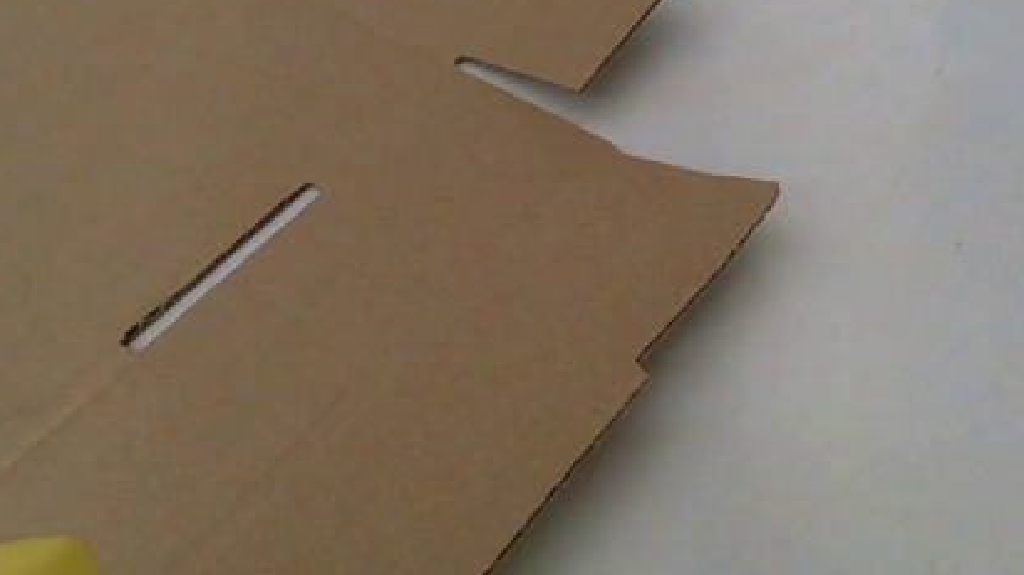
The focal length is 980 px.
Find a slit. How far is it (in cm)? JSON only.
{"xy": [301, 199], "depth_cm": 24.3}
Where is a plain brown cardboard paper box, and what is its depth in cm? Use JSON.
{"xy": [53, 105], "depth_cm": 28.8}
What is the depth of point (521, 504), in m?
0.179
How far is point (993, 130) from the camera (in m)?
0.213
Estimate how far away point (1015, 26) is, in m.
0.232
